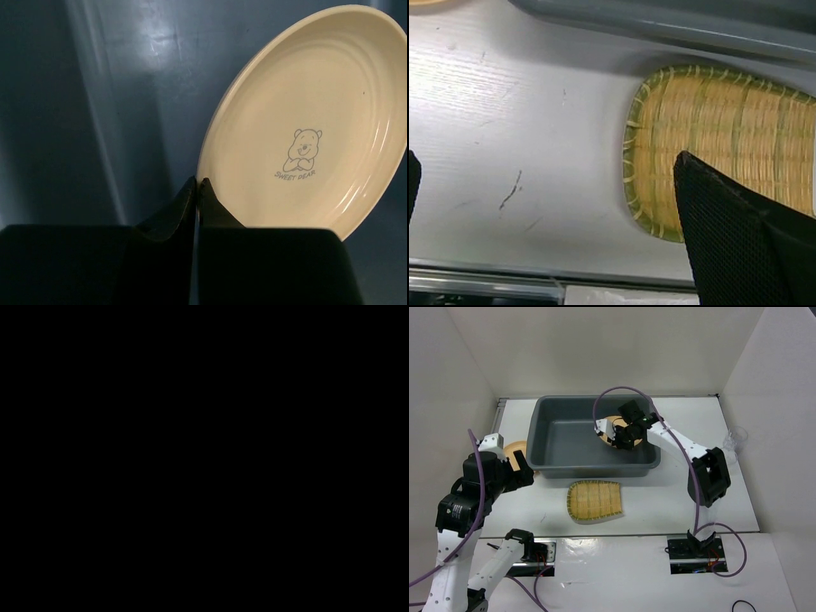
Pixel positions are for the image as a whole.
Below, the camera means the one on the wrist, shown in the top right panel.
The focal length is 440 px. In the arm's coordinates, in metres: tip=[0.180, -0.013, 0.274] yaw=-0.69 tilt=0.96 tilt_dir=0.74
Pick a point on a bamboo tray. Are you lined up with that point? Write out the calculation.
Bamboo tray: at (724, 149)
Where the gripper would land if lowered straight down: (500, 144)
Offset right in the image ≈ 0.223 m
Offset up in the image ≈ -0.003 m
Image right, in the arm's axes = (cos(yaw), sin(yaw)) = (cos(-0.69), sin(-0.69)) = (0.771, -0.637)
Image up, in the arm's axes = (-sin(yaw), cos(yaw)) = (0.637, 0.771)
Move = offset right × image right + offset up × image up = 0.223 × (0.771, -0.637) + (-0.003) × (0.637, 0.771) = (0.170, -0.144) m
Goal = tip + move = (0.180, -0.013) + (0.170, -0.144) = (0.350, -0.157) m
Distance to move = √(0.170² + (-0.144)²) = 0.223 m
Lined up (within 0.02 m)? 0.223 ≥ 0.02, so no
